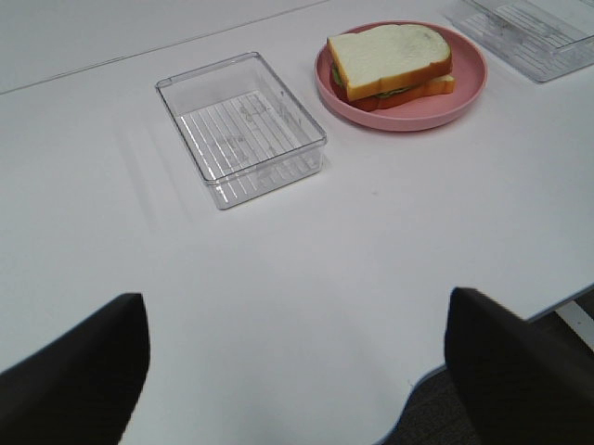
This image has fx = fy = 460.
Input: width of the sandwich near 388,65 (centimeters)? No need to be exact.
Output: I'd estimate 14 centimeters.
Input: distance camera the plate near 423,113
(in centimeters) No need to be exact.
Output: It's roughly 55 centimeters from the lens.
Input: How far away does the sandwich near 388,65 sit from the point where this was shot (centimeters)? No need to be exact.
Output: Close to 53 centimeters.
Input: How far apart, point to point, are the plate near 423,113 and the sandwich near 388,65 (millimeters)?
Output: Best guess: 71 millimeters.
